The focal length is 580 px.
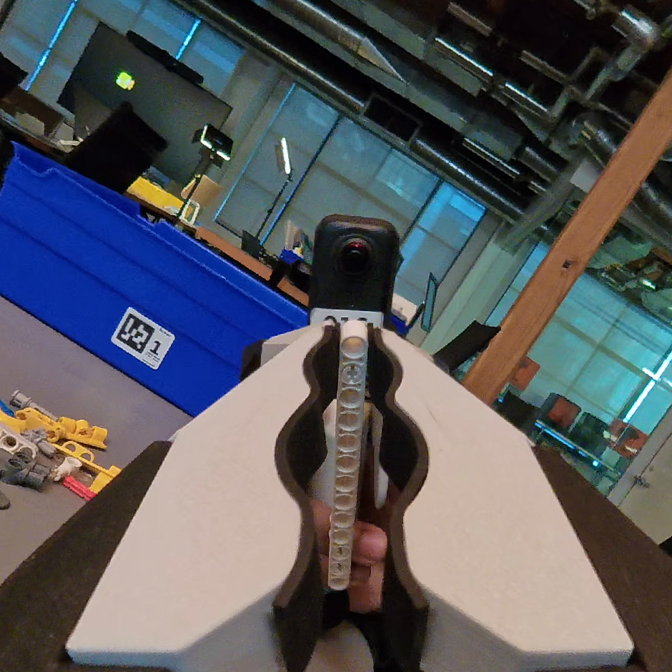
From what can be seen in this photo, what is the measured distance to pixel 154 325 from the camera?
0.438 metres

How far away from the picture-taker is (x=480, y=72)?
442.4 centimetres

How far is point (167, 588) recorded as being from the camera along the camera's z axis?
0.069 meters

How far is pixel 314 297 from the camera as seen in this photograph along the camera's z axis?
31.4cm

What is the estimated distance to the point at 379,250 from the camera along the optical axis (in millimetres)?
308

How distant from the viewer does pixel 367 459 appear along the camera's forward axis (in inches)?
9.95

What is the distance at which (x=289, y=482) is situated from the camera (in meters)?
0.086

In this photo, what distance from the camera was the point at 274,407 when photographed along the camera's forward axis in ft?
0.337

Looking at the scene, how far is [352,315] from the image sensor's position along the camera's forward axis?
12.36 inches
